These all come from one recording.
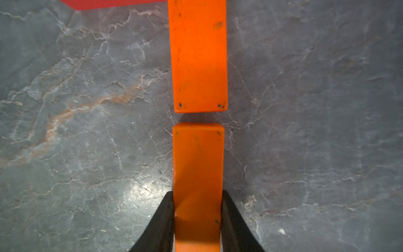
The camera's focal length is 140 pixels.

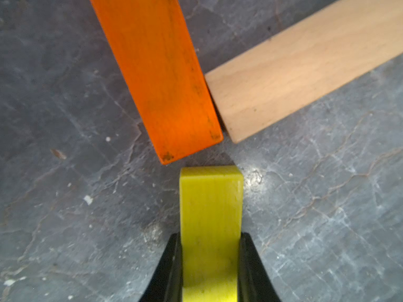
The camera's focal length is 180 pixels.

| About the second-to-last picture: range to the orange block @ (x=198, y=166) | 7.7 centimetres |
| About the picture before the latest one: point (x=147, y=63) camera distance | 9.3 centimetres |
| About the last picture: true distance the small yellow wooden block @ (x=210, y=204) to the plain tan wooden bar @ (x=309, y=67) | 6.8 centimetres |
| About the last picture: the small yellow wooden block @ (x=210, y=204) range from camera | 7.8 centimetres |
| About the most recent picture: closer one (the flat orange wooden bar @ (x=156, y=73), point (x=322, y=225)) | the flat orange wooden bar @ (x=156, y=73) |
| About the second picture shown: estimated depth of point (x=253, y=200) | 9.7 centimetres |
